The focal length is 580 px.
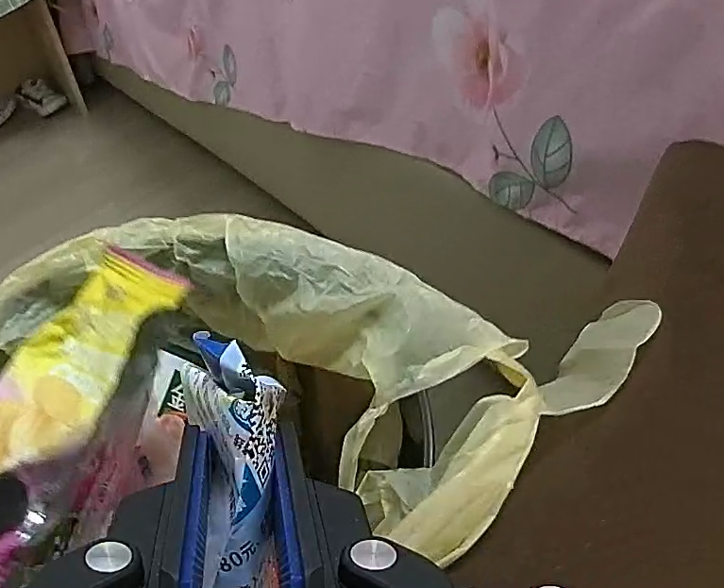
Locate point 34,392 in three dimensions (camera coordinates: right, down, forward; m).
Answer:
(-0.112, 0.035, 0.177)

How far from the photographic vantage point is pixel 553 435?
157 mm

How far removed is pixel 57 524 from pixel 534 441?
0.490 ft

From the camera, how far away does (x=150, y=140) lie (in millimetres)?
1290

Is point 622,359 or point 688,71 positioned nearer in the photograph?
point 622,359

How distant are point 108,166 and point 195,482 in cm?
132.3

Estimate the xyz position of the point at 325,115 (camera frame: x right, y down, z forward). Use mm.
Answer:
(-42, -228, 726)

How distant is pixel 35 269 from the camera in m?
0.239

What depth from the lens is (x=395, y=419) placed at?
19.7 centimetres

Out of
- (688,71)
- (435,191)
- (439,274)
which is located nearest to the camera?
(688,71)

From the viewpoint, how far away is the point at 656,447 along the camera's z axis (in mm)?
153

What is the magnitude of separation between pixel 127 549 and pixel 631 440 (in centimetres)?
14.1

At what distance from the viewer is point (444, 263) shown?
702 millimetres

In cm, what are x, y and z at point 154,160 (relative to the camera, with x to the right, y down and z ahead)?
(-45.8, -30.3, 122.8)

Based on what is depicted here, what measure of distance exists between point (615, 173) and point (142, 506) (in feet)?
1.457

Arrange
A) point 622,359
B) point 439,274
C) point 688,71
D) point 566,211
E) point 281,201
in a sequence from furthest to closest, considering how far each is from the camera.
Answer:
point 281,201 > point 439,274 > point 566,211 > point 688,71 > point 622,359

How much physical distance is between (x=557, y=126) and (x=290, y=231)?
1.008 feet

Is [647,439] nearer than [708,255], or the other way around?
[647,439]

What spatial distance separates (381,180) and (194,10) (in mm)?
429

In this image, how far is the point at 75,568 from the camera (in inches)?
2.50

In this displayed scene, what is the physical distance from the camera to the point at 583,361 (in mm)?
177

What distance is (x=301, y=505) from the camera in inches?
3.35

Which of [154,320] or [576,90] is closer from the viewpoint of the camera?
[154,320]
